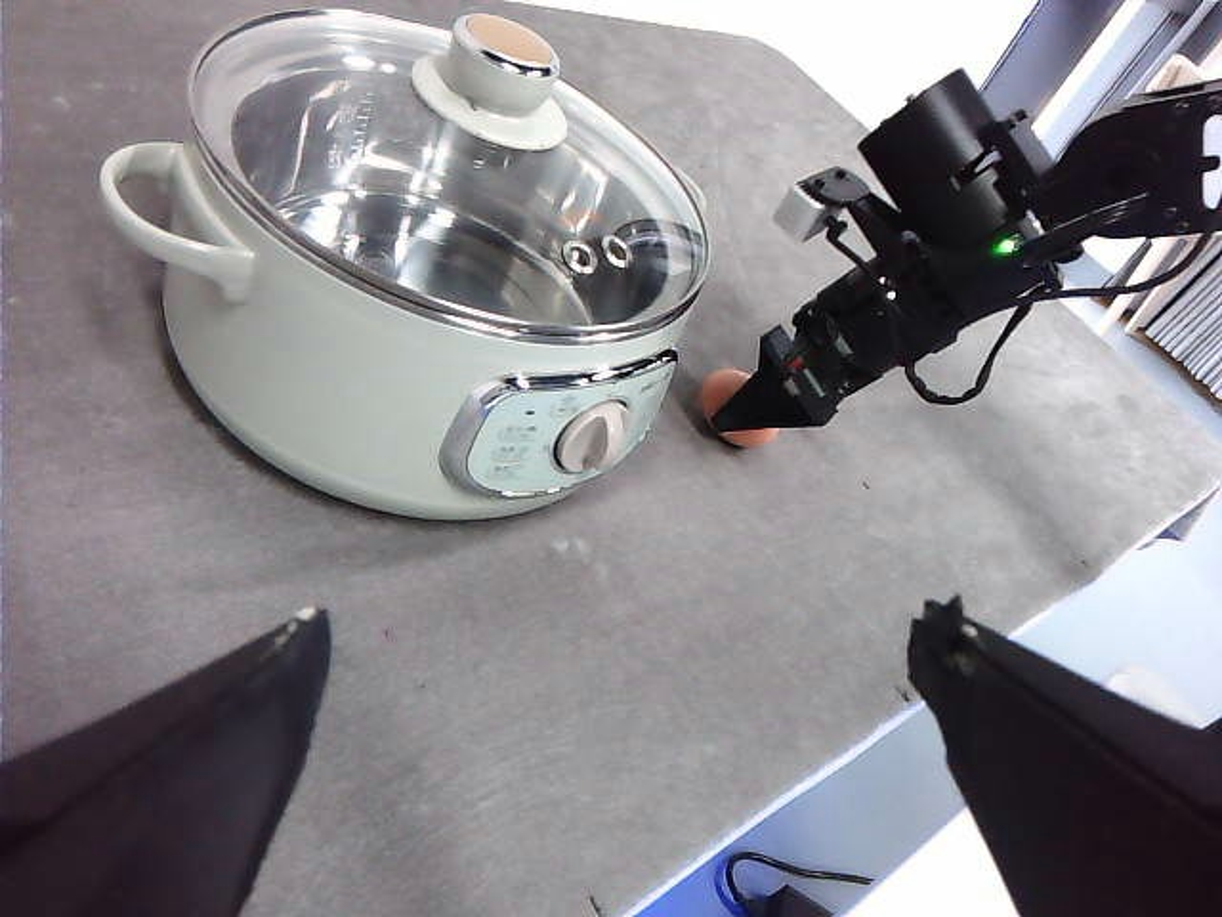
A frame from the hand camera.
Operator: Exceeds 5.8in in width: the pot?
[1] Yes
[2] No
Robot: [1] Yes
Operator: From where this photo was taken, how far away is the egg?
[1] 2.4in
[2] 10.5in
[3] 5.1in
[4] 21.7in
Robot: [4] 21.7in
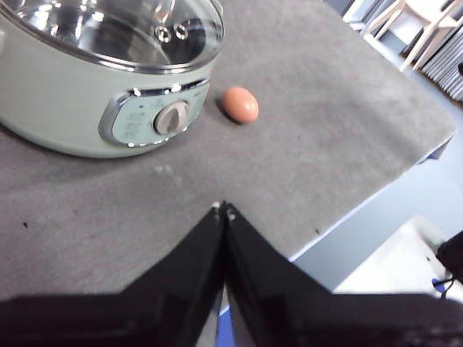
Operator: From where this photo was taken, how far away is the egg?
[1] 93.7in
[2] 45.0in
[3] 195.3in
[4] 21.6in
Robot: [4] 21.6in
